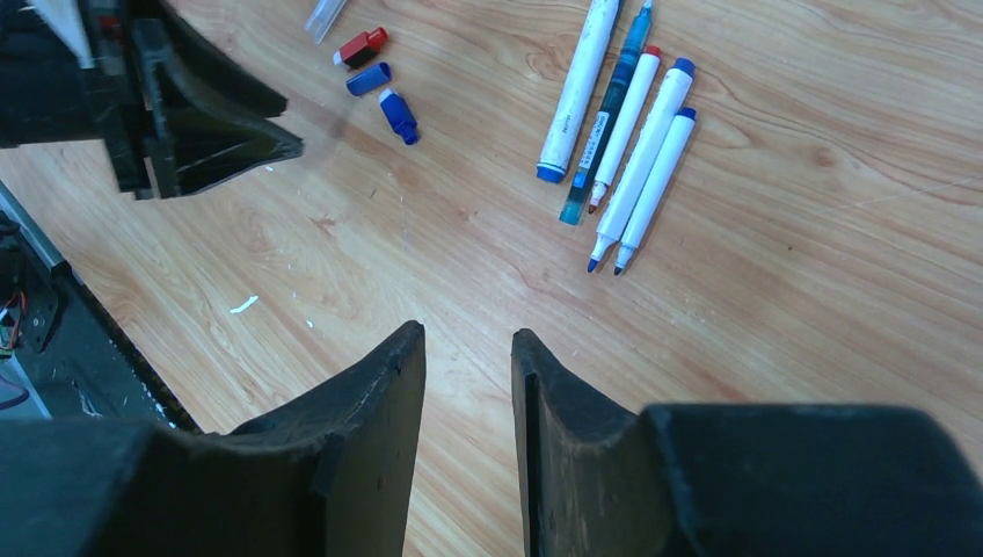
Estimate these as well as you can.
find the forward offset of the white pen at (x=681, y=130) from the fingertips along the approach axis
Give it in inches. Leave out the unit. 4.8
Horizontal alignment with the white pen at (x=681, y=130) requires moving which way, left or right? right
